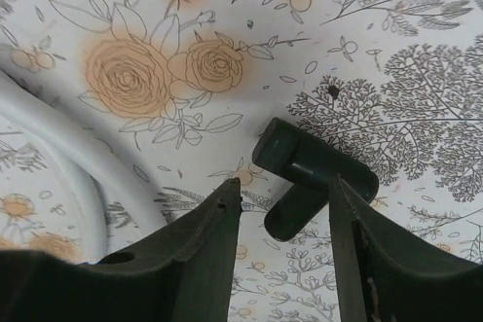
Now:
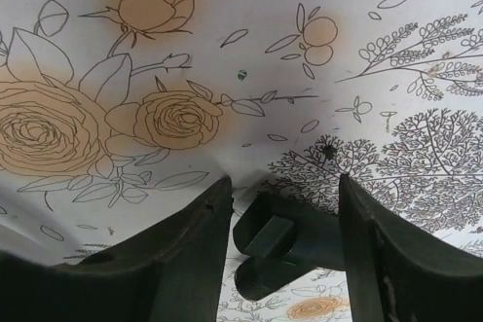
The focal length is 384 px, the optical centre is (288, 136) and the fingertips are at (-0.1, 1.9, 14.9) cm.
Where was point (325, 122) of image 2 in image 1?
[322, 62]
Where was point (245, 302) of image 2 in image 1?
[303, 274]
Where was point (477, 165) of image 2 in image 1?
out of view
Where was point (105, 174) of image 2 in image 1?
[171, 116]
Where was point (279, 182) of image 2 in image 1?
[300, 125]
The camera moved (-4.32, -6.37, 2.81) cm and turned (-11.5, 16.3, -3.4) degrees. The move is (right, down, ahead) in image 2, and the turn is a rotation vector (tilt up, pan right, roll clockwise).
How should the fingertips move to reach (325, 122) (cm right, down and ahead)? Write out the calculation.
In image 1: (322, 62)
Lens distortion: small
Corrected for the turn = (322, 62) rotated by (11.5, -16.3, 3.4) degrees = (217, -26)
Disparity in y = -26 - 122 = -148 px
Pixels from centre = -26 - 136 = -162 px
Depth = (focal length * move down - pixels from centre * move ahead) / disparity = (384 * (-6.37) - (-162) * 2.81) / (-148) = (-2446.08 - (-455.22)) / (-148) = -1990.86 / (-148) = 13.5 cm
Right of the camera = (x - centre x) * depth / focal length = (325 - 288) * 13.5 / 384 = 1.3 cm
Down from the camera = (y - centre y) * depth / focal length = (122 - 136) * 13.5 / 384 = -0.5 cm
Offset = (right, down, depth) - fingertips = (1.3, -0.5, 13.5) - (-0.1, 1.9, 14.9) = (1.4, -2.4, -1.4) cm
Would closing now pinch that exact spot? no
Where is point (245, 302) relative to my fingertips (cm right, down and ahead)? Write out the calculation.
In image 1: (303, 274)
Lens distortion: small
Corrected for the turn = (303, 274) rotated by (11.5, -16.3, 3.4) degrees = (188, 192)
Disparity in y = 192 - 302 = -110 px
Pixels from centre = 192 - 136 = 56 px
Depth = (focal length * move down - pixels from centre * move ahead) / disparity = (384 * (-6.37) - 56 * 2.81) / (-110) = (-2446.08 - 157.36) / (-110) = -2603.44 / (-110) = 23.7 cm
Right of the camera = (x - centre x) * depth / focal length = (245 - 288) * 23.7 / 384 = -2.7 cm
Down from the camera = (y - centre y) * depth / focal length = (302 - 136) * 23.7 / 384 = 10.2 cm
Offset = (right, down, depth) - fingertips = (-2.7, 10.2, 23.7) - (-0.1, 1.9, 14.9) = (-2.6, 8.3, 8.8) cm
Would closing now pinch that exact spot? no
